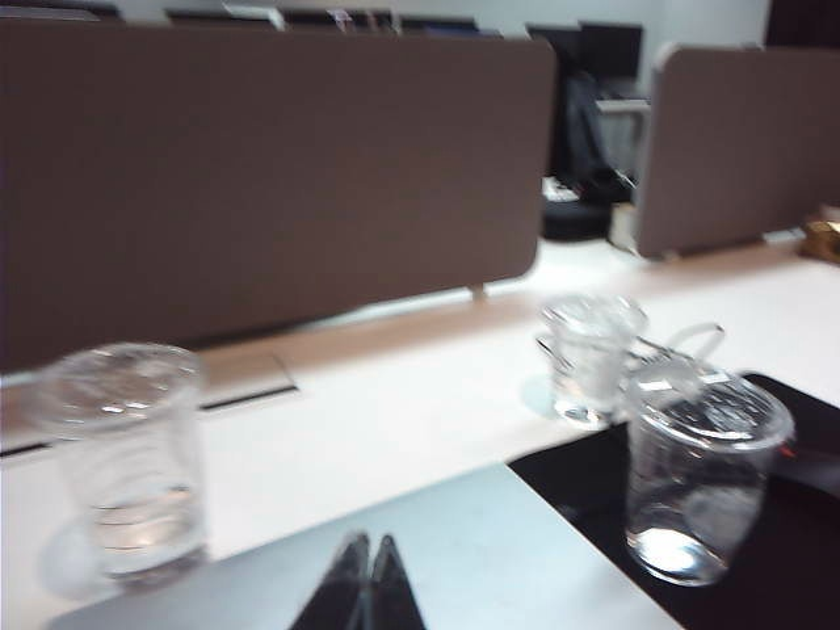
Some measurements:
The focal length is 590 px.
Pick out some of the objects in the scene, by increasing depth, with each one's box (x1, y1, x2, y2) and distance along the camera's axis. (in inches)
clear plastic cup: [29, 343, 205, 576], 12.5 in
clear plastic cup: [626, 358, 794, 585], 13.5 in
silver laptop: [47, 465, 679, 630], 15.7 in
black mat: [509, 374, 840, 630], 15.8 in
clear plastic cup: [542, 294, 647, 430], 20.6 in
black monitor: [580, 22, 643, 81], 152.9 in

